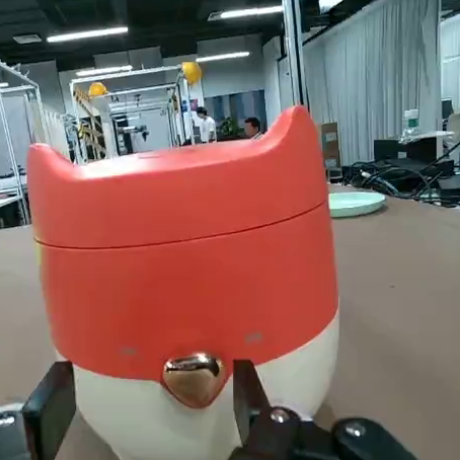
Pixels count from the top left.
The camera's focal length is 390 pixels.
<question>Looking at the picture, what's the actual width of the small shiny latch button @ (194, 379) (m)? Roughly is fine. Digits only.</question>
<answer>0.03</answer>
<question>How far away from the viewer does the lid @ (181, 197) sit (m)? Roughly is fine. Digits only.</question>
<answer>0.16</answer>
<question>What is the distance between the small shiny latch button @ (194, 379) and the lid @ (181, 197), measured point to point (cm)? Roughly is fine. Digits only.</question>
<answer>8</answer>
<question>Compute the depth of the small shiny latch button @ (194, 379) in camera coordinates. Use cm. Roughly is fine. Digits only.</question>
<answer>16</answer>
